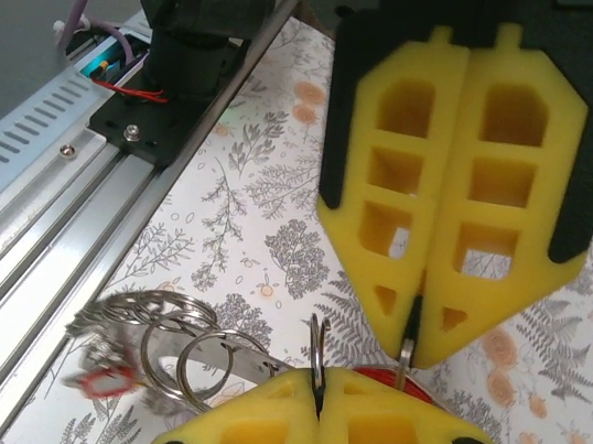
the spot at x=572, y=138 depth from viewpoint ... 2.6 inches
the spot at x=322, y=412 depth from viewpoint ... 2.8 inches
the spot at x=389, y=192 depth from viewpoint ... 3.3 inches
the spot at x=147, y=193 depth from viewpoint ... 13.4 inches
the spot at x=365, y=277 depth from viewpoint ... 3.5 inches
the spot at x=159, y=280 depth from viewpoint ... 11.9 inches
